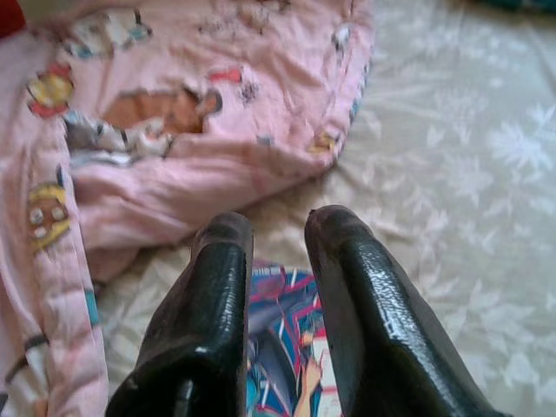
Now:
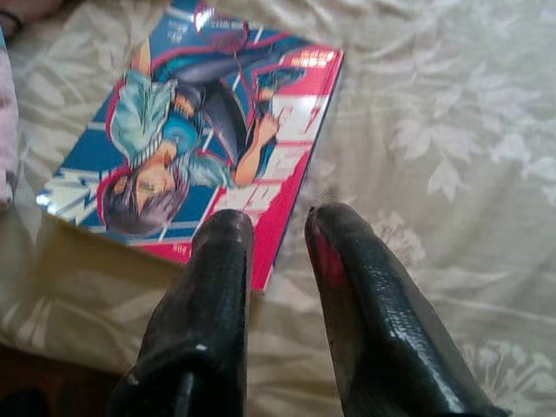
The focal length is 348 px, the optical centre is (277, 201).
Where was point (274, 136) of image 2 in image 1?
[319, 383]
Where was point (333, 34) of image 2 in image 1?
hidden
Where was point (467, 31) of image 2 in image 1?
[459, 251]
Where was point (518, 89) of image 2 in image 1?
[512, 306]
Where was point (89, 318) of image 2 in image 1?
out of view
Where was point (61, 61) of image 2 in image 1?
[138, 320]
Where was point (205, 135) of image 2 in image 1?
[262, 389]
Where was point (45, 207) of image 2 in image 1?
out of view
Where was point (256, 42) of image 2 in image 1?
[293, 287]
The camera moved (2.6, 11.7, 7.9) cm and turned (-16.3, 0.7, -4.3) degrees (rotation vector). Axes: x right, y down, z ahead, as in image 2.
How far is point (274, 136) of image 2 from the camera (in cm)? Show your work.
In image 1: (319, 383)
Lens distortion: small
Corrected for the turn = (319, 383) rotated by (16.3, -0.7, 4.3) degrees = (302, 273)
Parallax in y = 273 - 136 = 137 px
Pixels from centre = 273 - 201 = 72 px
Depth = (focal length * move down - pixels from centre * move ahead) / parallax = (348 * 11.7 - 72 * 7.9) / 137 = (4071.6 - 568.8) / 137 = 3502.8 / 137 = 25.6 cm
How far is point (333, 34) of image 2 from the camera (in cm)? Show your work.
In image 1: hidden, so can't triangulate
Depth by eye: about 30.8 cm
